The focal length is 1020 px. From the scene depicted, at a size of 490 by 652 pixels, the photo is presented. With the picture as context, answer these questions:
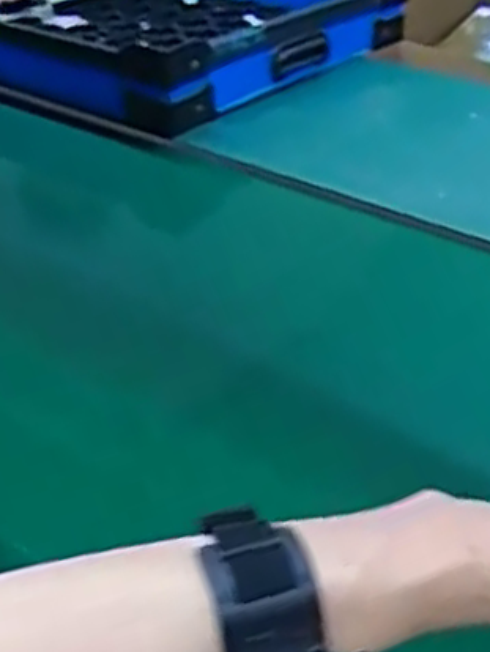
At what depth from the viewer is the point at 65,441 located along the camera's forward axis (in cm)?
185.0

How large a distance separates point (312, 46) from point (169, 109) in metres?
0.223

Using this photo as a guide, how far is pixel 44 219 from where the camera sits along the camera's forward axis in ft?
4.830

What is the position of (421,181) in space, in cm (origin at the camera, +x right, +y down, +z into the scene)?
(17.9, -14.6, 103.1)

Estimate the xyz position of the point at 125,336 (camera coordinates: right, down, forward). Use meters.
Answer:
(-0.188, 0.016, 1.617)

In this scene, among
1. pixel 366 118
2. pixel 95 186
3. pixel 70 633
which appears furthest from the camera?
pixel 95 186

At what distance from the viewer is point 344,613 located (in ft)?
1.116

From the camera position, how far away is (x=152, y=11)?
1484 mm

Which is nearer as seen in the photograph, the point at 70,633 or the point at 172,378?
the point at 70,633

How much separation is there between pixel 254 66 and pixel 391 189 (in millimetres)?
241

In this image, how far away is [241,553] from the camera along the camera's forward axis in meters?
0.339

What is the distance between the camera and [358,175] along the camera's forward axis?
1.057 metres

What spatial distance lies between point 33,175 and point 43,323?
365mm

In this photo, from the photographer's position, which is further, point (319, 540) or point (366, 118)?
point (366, 118)

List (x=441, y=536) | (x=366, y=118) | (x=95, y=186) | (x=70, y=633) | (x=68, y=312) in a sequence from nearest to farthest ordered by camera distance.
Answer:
(x=70, y=633) → (x=441, y=536) → (x=366, y=118) → (x=95, y=186) → (x=68, y=312)

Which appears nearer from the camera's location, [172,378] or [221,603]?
[221,603]

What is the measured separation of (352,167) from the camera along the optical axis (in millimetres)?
1065

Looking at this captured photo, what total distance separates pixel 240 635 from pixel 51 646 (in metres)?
0.060

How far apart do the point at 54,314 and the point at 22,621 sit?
4.542 feet

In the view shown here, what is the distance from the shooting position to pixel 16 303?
1680 mm

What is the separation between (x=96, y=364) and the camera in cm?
170.7

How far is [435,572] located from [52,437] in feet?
5.213

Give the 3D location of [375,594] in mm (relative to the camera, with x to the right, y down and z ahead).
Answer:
(44, 90, 342)
